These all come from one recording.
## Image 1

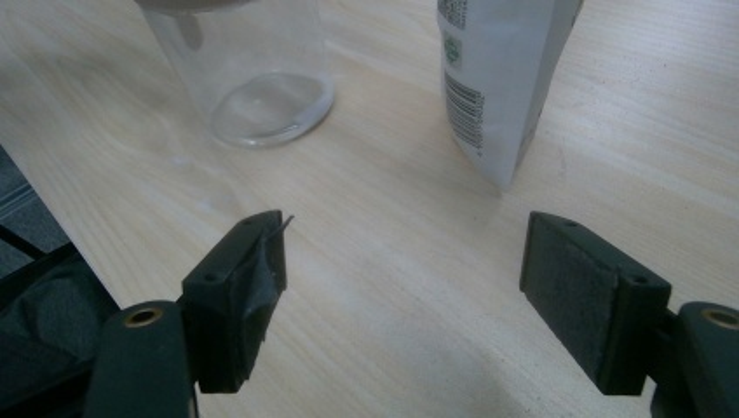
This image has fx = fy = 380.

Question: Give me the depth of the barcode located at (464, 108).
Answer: 15.6 cm

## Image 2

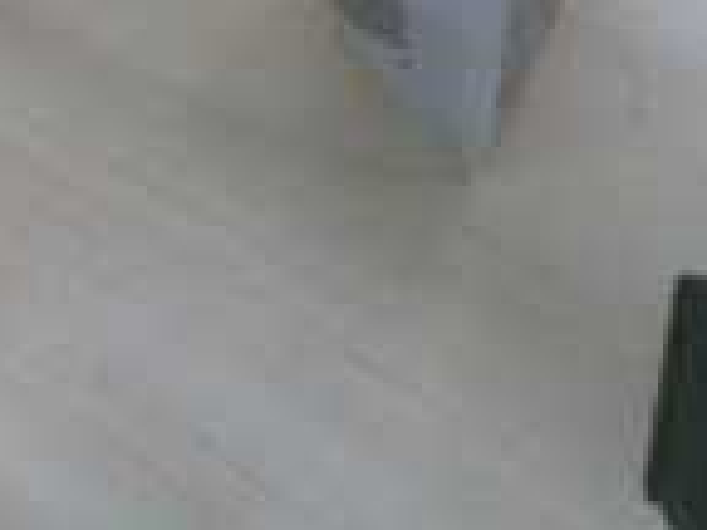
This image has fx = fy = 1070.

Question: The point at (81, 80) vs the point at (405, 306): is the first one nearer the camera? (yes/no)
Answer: No

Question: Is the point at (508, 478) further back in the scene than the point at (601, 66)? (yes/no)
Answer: No

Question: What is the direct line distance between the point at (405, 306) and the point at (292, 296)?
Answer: 1.7 cm

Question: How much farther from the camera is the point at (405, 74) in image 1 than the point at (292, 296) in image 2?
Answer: 7.5 cm

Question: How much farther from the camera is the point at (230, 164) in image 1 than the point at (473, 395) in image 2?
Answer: 5.6 cm

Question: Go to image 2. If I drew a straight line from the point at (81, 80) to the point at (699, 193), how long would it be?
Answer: 11.0 cm

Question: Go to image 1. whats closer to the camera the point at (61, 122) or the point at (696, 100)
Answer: The point at (696, 100)

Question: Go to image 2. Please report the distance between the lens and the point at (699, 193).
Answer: 17.9 cm

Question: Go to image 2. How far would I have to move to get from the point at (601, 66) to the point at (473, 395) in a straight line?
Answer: 7.3 cm

